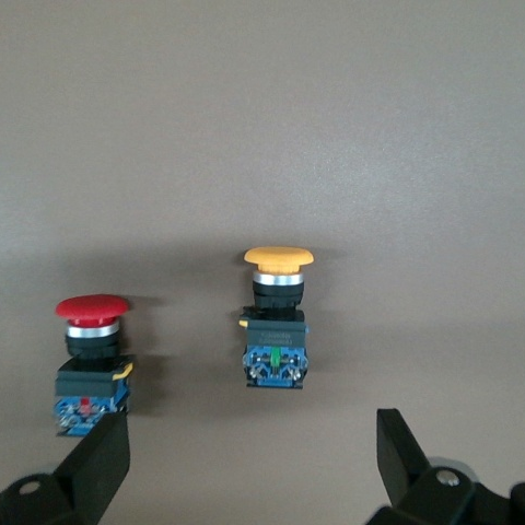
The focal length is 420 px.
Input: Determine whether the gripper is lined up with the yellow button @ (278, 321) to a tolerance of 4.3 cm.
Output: Yes
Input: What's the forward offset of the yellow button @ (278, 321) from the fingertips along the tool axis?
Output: Roughly 7.7 cm ahead of the tips.
